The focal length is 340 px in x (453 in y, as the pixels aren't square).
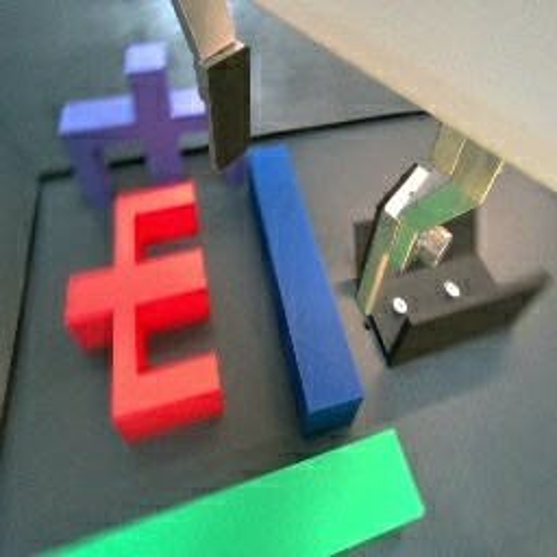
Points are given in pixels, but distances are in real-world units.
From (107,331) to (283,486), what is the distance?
0.158 metres

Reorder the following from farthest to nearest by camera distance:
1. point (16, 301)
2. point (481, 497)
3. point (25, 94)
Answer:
point (25, 94) → point (16, 301) → point (481, 497)

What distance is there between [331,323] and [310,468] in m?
0.076

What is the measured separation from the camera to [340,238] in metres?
0.326

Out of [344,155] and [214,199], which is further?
[344,155]

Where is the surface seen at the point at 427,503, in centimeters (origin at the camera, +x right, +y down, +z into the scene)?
(10.1, 10.8, 21.9)

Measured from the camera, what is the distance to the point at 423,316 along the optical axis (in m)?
0.228

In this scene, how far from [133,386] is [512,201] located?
390 millimetres

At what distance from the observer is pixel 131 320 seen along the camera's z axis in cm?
24.0

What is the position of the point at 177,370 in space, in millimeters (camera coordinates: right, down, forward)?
(-62, 44, 223)

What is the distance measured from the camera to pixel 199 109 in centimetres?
29.9

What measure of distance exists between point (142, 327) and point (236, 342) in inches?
2.82

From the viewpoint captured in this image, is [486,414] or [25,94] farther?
[25,94]

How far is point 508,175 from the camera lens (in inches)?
14.93

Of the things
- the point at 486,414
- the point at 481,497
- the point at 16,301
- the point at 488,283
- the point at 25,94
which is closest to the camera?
the point at 481,497

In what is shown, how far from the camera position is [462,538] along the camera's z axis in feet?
0.689

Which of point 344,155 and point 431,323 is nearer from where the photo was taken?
point 431,323

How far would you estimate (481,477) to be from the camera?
0.227 meters

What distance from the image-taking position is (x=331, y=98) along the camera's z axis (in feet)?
1.304

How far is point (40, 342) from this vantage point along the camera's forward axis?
0.263 metres

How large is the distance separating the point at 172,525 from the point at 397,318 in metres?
0.198

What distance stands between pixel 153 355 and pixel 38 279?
0.122 meters

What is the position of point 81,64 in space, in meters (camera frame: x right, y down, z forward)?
(-0.193, -0.165, 0.343)
